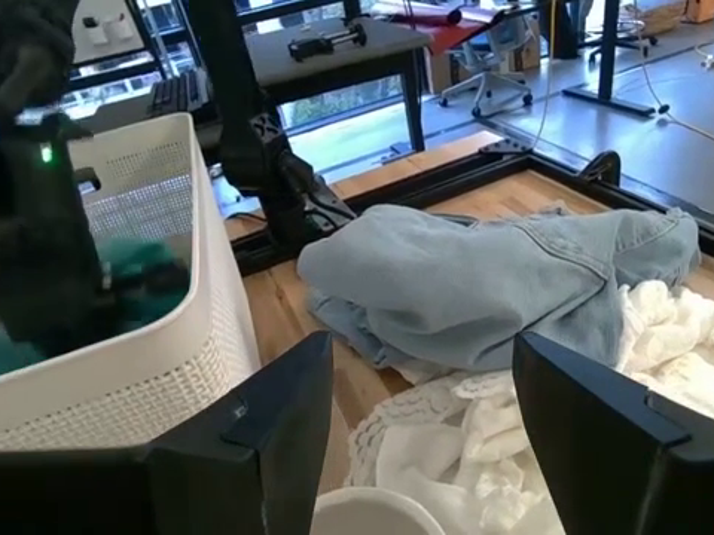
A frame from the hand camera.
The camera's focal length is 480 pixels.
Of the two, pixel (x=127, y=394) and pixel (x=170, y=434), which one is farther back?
pixel (x=127, y=394)
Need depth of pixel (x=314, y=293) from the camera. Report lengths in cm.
55.7 cm
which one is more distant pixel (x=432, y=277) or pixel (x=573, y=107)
pixel (x=573, y=107)
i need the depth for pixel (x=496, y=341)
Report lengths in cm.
31.8 cm
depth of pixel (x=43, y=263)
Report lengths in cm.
31.7 cm
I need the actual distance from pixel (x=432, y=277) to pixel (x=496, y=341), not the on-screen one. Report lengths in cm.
6.0 cm
